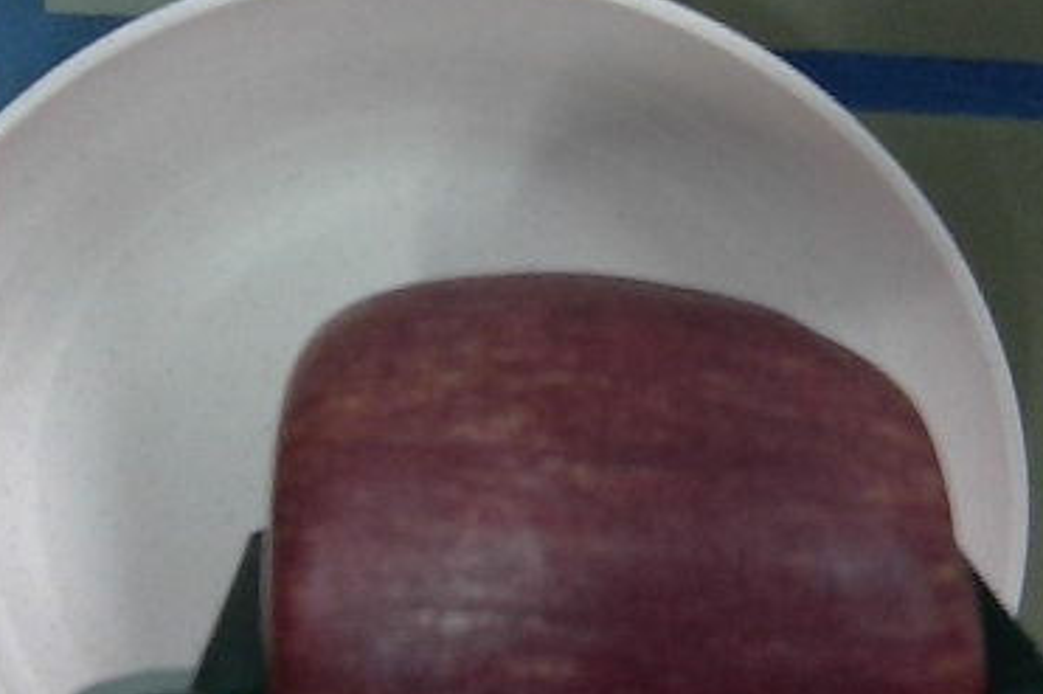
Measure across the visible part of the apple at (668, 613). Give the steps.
Physical size ≈ 6.5 cm
Opposite edges: (268, 613), (976, 613)
Size in pixels = 976 - 268 = 708 px
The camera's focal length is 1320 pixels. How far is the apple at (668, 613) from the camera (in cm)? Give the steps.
Depth = focal length * physical size / size in pixels = 1320 * 6.5 / 708 = 12.1 cm
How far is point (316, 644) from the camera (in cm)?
11.4
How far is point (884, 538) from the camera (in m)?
0.120
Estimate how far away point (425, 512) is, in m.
0.117
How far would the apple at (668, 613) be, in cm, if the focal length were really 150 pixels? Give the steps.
Depth = focal length * physical size / size in pixels = 150 * 6.5 / 708 = 1.4 cm
